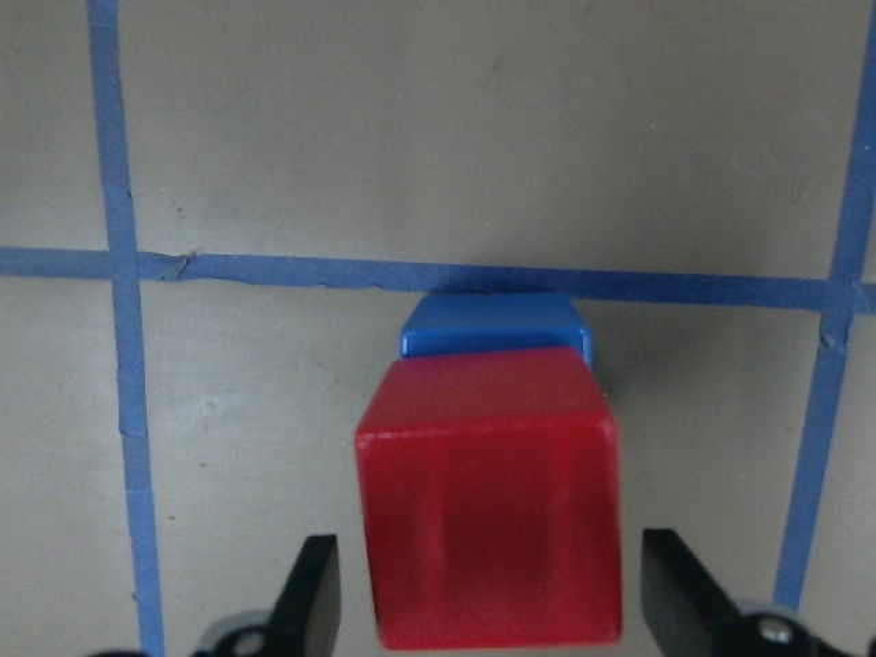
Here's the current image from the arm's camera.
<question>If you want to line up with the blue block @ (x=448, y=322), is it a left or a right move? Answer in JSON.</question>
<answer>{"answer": "left"}</answer>
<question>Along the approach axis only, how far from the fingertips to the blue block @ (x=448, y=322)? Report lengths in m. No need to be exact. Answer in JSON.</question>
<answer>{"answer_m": 0.02}</answer>
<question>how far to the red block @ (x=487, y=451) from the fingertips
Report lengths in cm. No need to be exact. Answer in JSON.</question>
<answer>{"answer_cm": 5}</answer>
